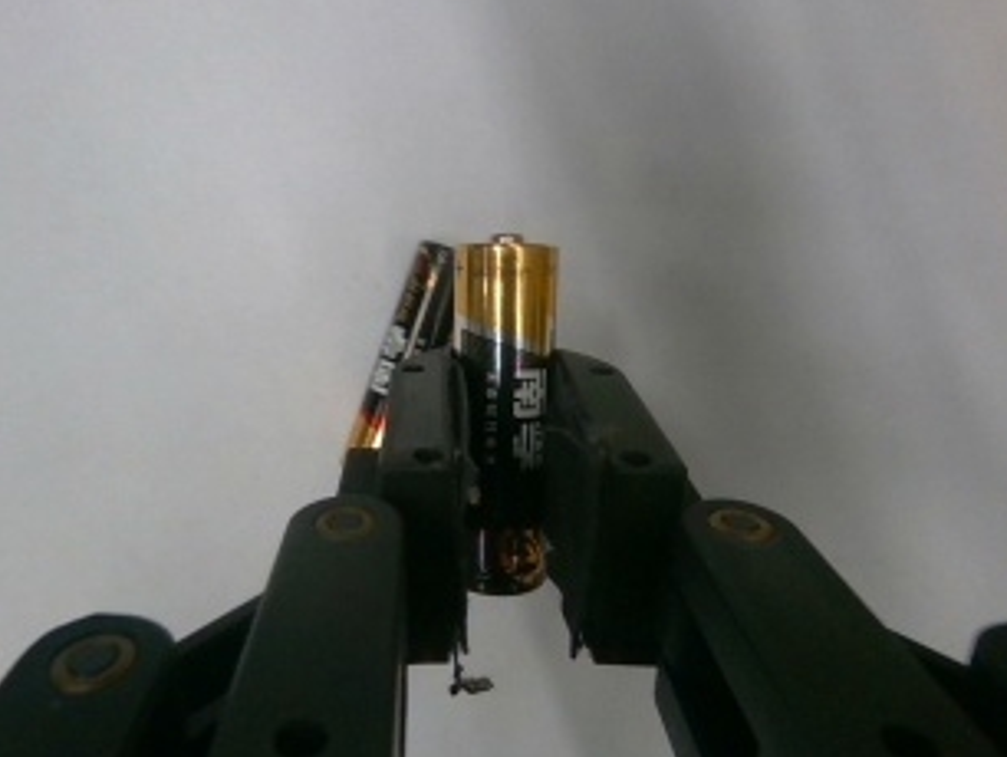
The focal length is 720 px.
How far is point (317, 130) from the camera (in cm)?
15.4
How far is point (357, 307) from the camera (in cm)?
15.6
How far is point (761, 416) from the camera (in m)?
0.159
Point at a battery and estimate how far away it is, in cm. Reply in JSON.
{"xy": [505, 268], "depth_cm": 9.5}
